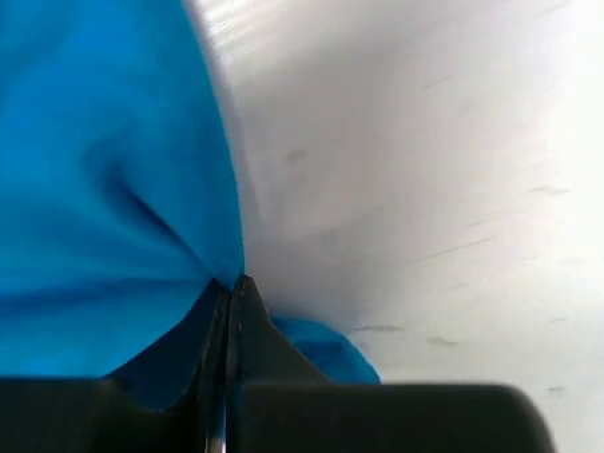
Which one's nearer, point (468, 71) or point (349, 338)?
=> point (468, 71)
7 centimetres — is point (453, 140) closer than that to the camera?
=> no
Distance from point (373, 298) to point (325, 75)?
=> 7.1 centimetres
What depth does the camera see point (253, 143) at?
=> 12.4 centimetres
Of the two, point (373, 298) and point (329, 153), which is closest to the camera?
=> point (329, 153)
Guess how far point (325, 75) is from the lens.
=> 11.6 centimetres
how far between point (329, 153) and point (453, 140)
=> 3.0 centimetres
